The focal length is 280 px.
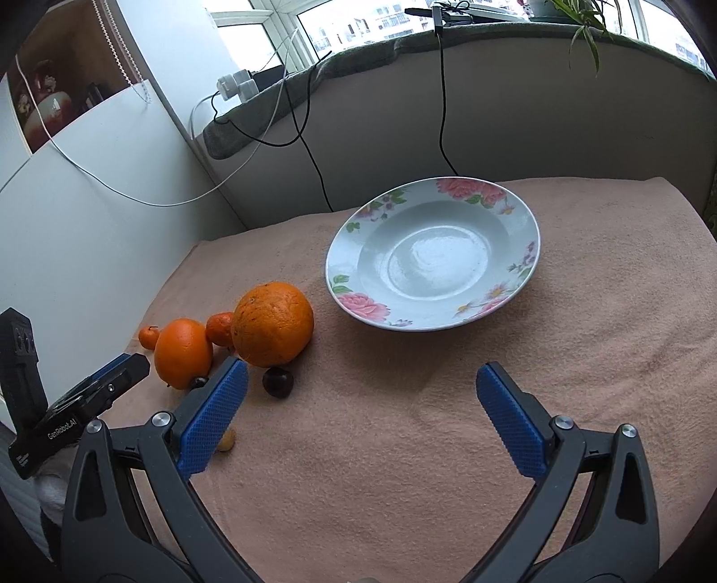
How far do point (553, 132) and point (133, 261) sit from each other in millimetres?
736

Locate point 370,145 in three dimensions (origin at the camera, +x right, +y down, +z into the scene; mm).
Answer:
(17, -223, 408)

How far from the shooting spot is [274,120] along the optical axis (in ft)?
1.318

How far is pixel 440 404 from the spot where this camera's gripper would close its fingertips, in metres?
0.066

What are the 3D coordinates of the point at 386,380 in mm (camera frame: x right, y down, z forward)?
(18, 66, 181)

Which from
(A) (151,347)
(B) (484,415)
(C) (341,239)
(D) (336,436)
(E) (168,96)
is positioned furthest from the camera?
(E) (168,96)

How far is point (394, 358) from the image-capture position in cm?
19.1

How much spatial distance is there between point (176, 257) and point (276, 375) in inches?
16.40

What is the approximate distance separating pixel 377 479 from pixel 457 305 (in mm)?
124

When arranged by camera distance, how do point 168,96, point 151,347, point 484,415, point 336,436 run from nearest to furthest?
point 484,415 < point 336,436 < point 151,347 < point 168,96

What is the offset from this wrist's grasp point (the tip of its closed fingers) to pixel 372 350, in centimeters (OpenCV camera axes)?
(0.8, 1.4, 7.3)

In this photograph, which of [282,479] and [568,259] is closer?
[282,479]

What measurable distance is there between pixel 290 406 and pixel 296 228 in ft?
0.798

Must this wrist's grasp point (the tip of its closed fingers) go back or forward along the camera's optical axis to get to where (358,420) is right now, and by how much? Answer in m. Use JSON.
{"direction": "forward", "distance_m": 0.037}

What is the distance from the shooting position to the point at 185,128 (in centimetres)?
44.2

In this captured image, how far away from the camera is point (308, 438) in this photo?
16.6 centimetres

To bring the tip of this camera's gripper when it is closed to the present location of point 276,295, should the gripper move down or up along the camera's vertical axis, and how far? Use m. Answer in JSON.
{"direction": "up", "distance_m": 0.027}

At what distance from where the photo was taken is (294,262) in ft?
1.033

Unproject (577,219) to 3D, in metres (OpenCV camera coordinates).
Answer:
(0.207, -0.062, 0.198)

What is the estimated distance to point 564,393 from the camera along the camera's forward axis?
0.401 feet

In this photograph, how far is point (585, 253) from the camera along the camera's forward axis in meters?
0.175

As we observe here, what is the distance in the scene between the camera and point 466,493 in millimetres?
110

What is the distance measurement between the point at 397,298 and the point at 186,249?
18.74 inches

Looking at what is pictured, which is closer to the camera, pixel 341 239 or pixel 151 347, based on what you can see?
pixel 341 239

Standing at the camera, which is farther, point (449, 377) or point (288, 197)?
point (288, 197)

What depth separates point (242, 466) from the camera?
0.165m

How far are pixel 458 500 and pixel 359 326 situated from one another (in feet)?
0.495
